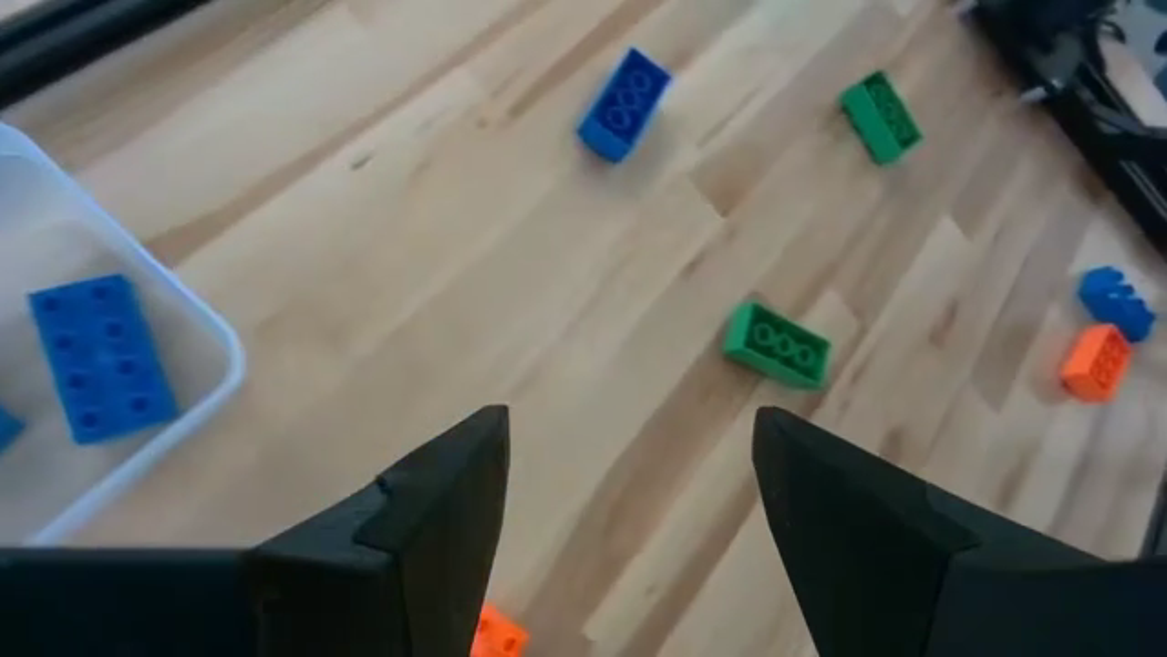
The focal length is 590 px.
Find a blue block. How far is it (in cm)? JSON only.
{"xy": [104, 356], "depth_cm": 23.7}
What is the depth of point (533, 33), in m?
0.367
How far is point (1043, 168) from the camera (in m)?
0.543
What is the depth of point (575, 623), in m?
0.311
